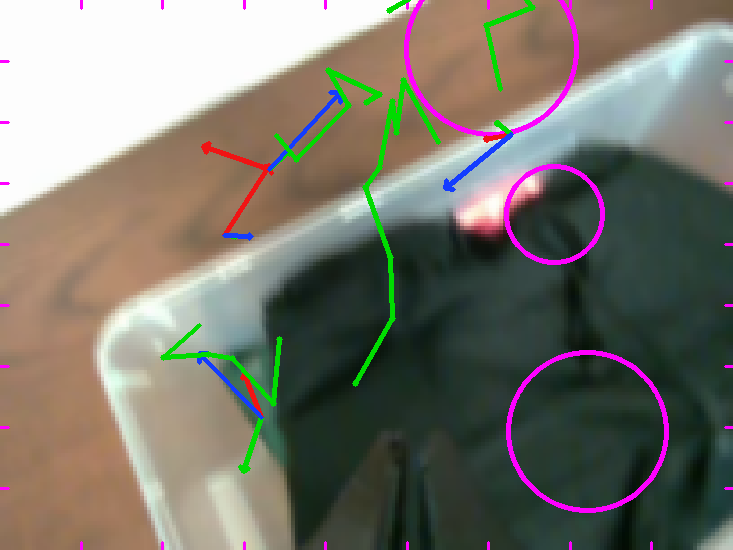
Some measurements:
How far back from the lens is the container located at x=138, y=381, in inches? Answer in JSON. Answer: {"answer_in": 10.2}
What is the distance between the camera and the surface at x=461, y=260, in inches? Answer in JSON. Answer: {"answer_in": 11.2}
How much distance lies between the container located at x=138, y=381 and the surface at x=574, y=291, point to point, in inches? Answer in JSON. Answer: {"answer_in": 9.3}
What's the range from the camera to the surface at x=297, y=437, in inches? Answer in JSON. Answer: {"answer_in": 10.8}
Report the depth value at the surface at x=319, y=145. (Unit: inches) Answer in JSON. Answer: {"answer_in": 16.6}
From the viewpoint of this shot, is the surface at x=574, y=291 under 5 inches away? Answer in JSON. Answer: {"answer": false}
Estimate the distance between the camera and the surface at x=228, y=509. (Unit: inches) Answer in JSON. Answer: {"answer_in": 10.8}
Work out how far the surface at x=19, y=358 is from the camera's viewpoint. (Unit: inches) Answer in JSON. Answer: {"answer_in": 15.7}
